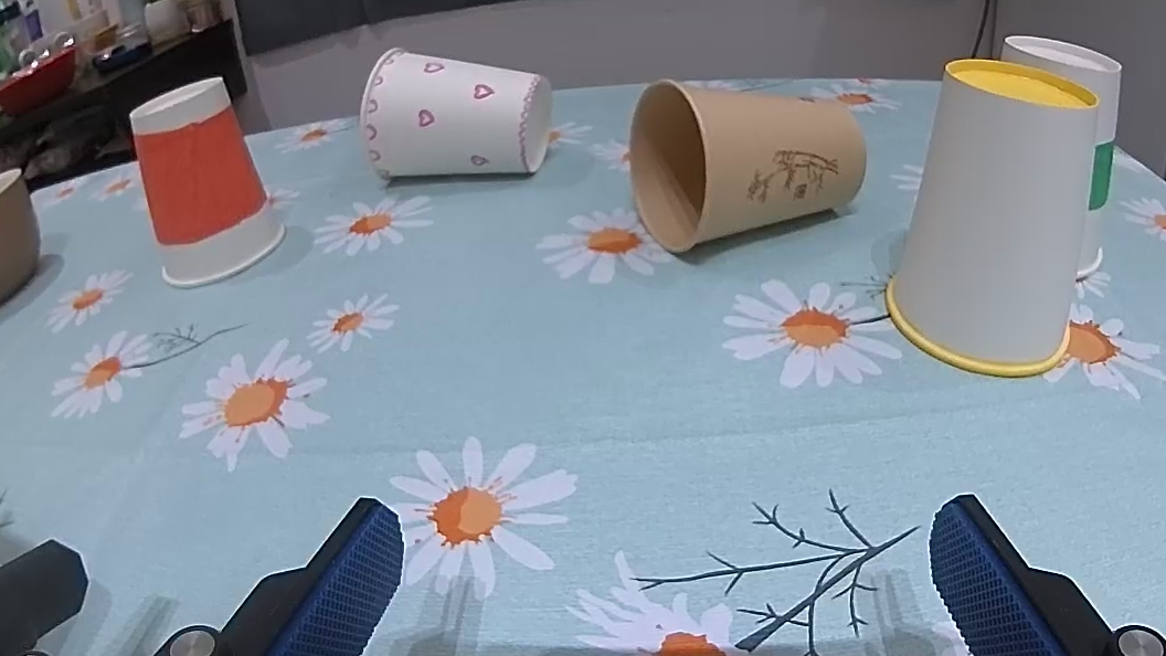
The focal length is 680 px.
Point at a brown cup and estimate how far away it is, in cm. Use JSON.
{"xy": [749, 165], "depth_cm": 25.0}
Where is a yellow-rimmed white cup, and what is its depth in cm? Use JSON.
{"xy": [997, 223], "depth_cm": 18.9}
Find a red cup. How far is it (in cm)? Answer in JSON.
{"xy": [202, 184], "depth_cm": 26.9}
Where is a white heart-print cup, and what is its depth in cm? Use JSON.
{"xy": [456, 115], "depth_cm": 32.6}
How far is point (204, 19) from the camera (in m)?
0.848
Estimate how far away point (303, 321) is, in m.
0.255
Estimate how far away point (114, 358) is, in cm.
23.8
